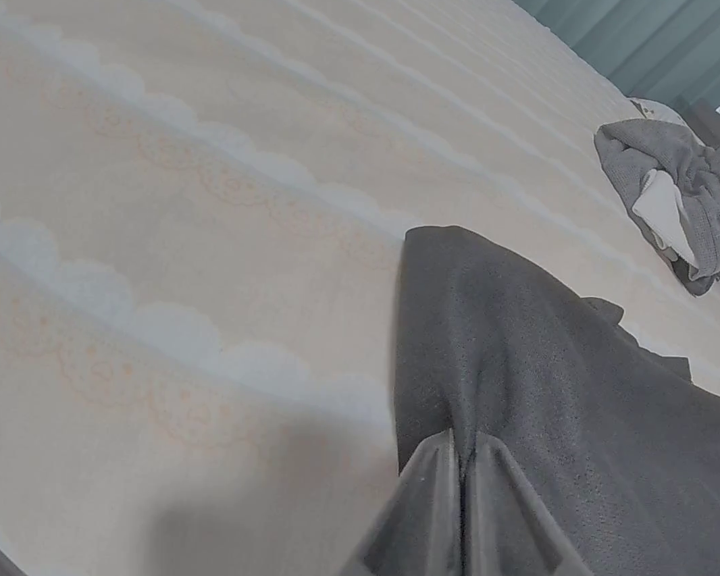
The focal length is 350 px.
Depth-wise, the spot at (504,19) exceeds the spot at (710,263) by 284 mm.
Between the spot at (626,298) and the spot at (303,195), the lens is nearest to the spot at (303,195).
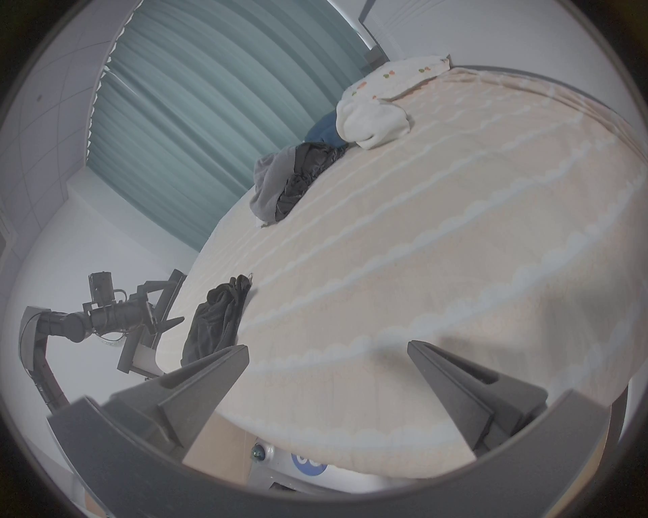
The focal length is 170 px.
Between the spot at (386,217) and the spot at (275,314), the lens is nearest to the spot at (386,217).
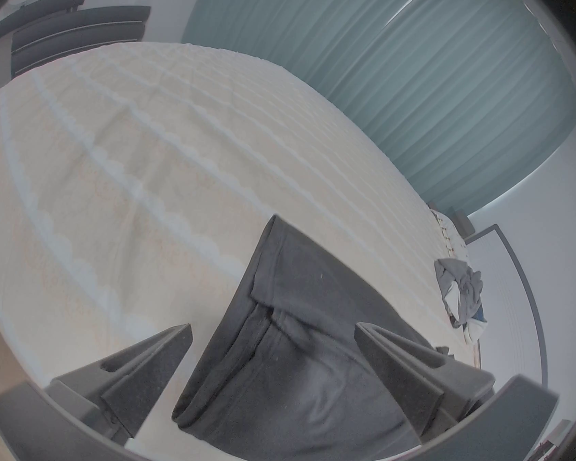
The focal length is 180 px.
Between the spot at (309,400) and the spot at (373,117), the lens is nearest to the spot at (309,400).
